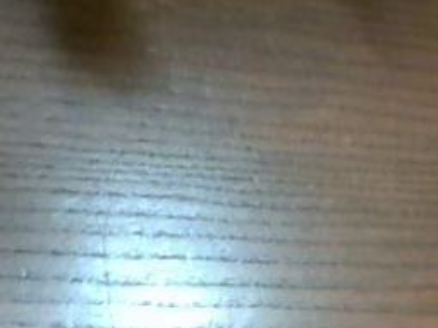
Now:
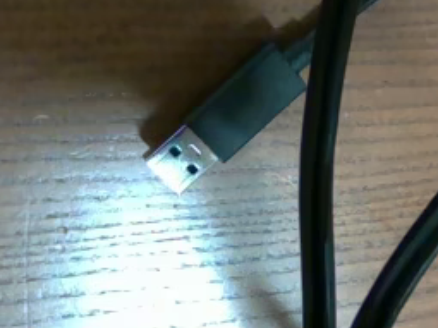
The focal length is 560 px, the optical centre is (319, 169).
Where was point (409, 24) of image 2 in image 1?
out of view
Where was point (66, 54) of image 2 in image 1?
out of view
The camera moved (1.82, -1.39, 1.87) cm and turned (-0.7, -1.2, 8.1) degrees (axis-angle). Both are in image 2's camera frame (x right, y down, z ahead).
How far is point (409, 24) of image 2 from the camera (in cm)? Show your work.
In image 1: out of view, so can't triangulate
Depth ≈ 14.3 cm
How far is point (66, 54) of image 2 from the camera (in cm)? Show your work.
In image 1: out of view, so can't triangulate
Depth ≈ 11.9 cm
